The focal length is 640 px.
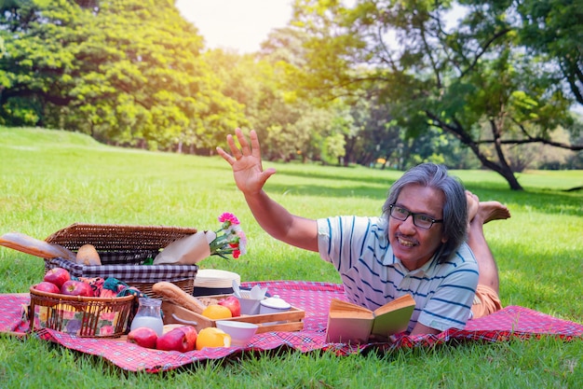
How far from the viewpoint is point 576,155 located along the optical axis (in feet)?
106

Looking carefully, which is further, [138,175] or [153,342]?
[138,175]

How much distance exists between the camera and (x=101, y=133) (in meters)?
18.1

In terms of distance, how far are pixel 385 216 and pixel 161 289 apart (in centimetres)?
105

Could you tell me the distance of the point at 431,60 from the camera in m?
18.7

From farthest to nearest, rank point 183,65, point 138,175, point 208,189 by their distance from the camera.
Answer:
point 183,65
point 138,175
point 208,189

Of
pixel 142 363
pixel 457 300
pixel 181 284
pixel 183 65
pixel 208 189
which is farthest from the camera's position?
pixel 183 65

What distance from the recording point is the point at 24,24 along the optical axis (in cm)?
1552

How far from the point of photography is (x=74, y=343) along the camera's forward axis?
8.05 ft

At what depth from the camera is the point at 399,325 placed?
2.68 m

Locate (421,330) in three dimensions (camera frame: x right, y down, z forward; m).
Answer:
(0.56, 0.59, 2.78)

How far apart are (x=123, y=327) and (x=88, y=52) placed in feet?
54.2

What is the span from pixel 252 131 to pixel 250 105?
968 inches

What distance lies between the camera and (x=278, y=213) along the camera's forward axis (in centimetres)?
275

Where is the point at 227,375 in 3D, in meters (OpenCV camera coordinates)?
(-0.23, 0.65, 2.31)

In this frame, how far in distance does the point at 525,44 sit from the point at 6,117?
38.1 feet

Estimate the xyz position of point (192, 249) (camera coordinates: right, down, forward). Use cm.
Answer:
(-51, 28, 328)

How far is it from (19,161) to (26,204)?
23.4 feet

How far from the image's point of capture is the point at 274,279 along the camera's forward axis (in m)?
4.58

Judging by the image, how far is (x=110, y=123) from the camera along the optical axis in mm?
18875

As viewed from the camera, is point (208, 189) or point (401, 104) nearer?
point (208, 189)

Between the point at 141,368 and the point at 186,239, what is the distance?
115 cm

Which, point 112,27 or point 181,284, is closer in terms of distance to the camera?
point 181,284
